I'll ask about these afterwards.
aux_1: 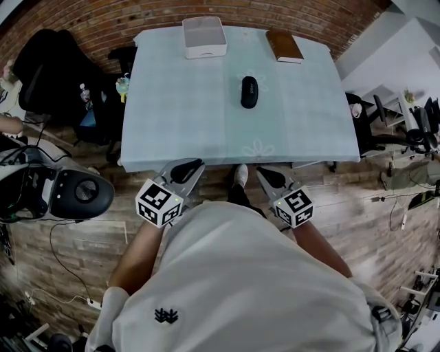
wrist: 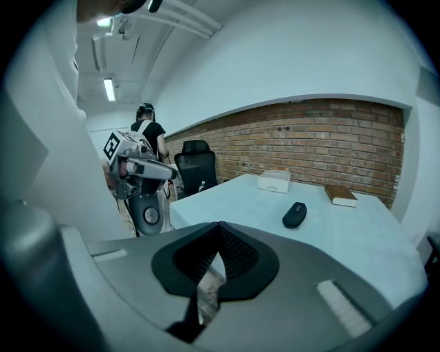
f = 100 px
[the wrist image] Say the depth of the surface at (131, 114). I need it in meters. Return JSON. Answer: {"result_m": 2.862}
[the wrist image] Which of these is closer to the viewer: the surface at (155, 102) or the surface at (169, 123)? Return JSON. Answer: {"result": "surface at (169, 123)"}
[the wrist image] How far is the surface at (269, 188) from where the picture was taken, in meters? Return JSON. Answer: {"result_m": 0.648}
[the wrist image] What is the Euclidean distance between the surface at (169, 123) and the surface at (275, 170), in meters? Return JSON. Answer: {"result_m": 2.423}
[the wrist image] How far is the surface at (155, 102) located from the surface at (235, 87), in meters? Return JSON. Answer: {"result_m": 3.464}
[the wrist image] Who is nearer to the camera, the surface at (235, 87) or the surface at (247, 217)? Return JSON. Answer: {"result": "surface at (247, 217)"}
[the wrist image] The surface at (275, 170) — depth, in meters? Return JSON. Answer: {"result_m": 0.870}
